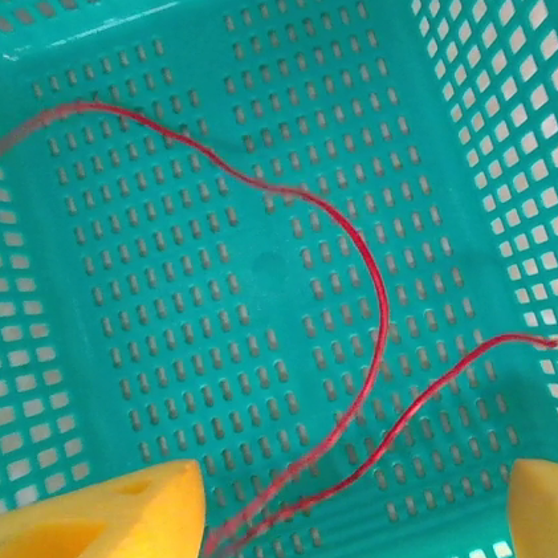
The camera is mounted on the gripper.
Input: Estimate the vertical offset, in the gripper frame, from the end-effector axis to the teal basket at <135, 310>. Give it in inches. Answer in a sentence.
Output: The gripper should go 1.6 inches down.
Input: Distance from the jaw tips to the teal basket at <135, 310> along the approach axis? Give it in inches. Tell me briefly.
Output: Roughly 5.7 inches ahead of the tips.
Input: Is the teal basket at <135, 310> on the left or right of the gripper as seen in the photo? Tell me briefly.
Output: Left for the teal basket at <135, 310>.
